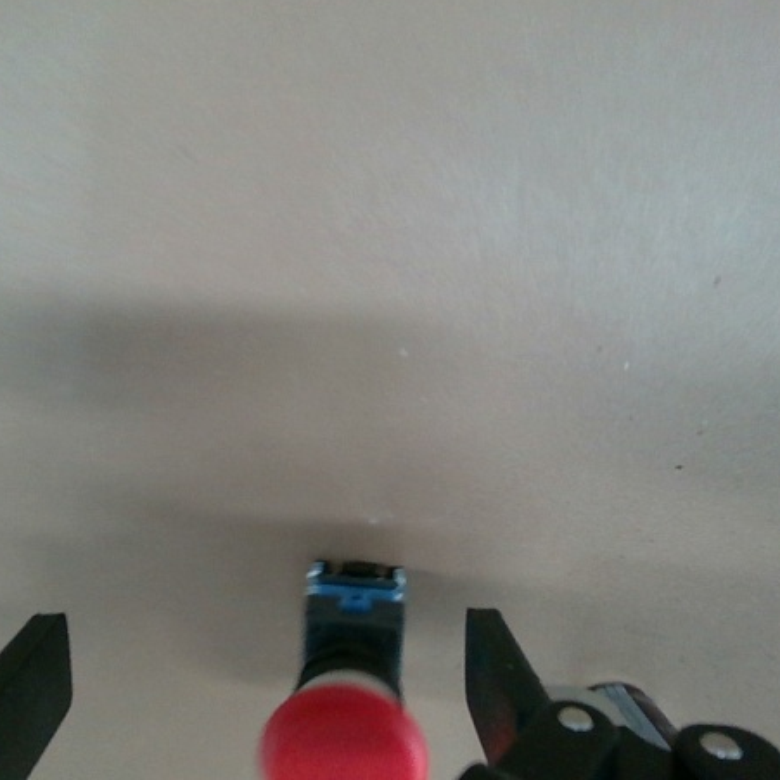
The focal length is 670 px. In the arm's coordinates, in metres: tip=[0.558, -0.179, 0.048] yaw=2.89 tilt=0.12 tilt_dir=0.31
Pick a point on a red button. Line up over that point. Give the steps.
Red button: pixel (343, 737)
Where the gripper would land: (299, 535)
Offset right in the picture ≈ 0.018 m
Offset up in the picture ≈ -0.019 m
Picture right, in the arm's axes = (cos(yaw), sin(yaw)) = (cos(2.89), sin(2.89)) = (-0.969, 0.249)
Picture up, in the arm's axes = (-sin(yaw), cos(yaw)) = (-0.249, -0.969)
Move = offset right * picture right + offset up * picture up = 0.018 * (-0.969, 0.249) + (-0.019) * (-0.249, -0.969) = (-0.013, 0.023) m
Goal = tip + move = (0.558, -0.179) + (-0.013, 0.023) = (0.545, -0.156) m
Distance to move = sqrt((-0.013)^2 + 0.023^2) = 0.026 m
Already lined up (within 0.02 m)? 0.026 >= 0.02, so no
